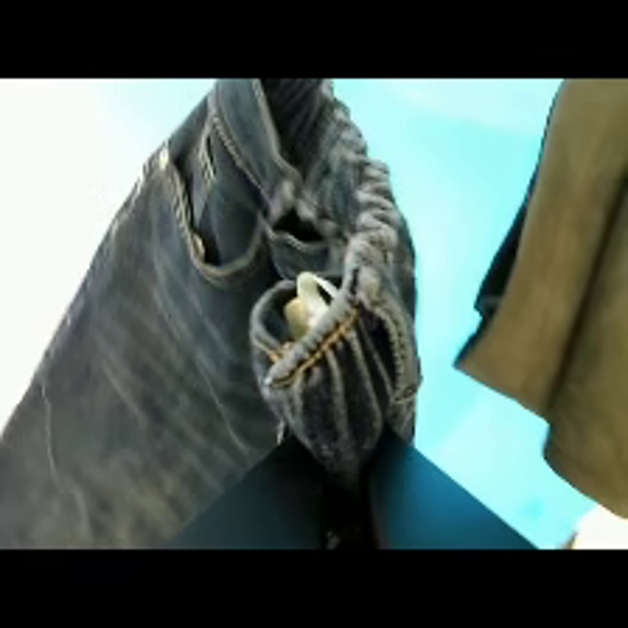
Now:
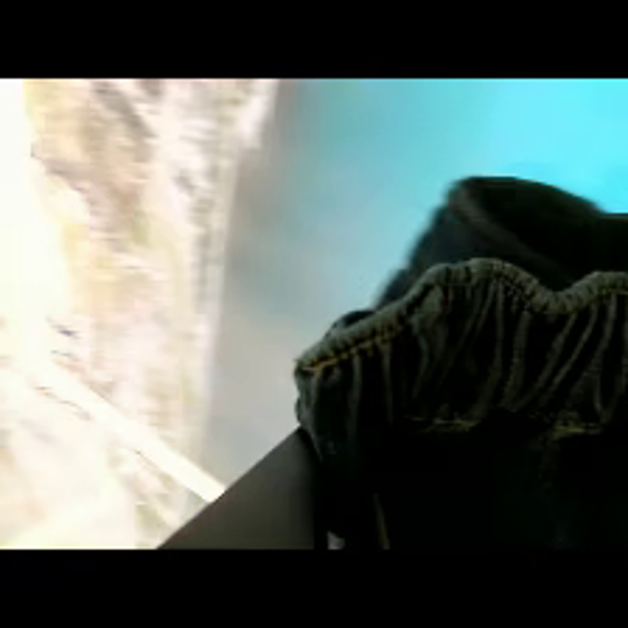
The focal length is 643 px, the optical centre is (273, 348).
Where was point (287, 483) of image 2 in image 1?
on the gripper
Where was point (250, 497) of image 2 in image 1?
on the gripper
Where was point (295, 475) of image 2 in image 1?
on the gripper
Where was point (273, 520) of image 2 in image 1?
on the gripper
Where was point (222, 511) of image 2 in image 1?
on the gripper
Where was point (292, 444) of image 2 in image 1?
on the gripper
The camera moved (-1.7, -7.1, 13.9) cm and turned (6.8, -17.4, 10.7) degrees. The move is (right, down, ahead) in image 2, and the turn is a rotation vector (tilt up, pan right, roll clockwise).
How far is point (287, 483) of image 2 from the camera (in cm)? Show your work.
In image 1: it moves with the camera, so can't triangulate
Depth by eye ≈ 12.1 cm
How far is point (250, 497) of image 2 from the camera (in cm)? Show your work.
In image 1: it moves with the camera, so can't triangulate
Depth by eye ≈ 11.6 cm
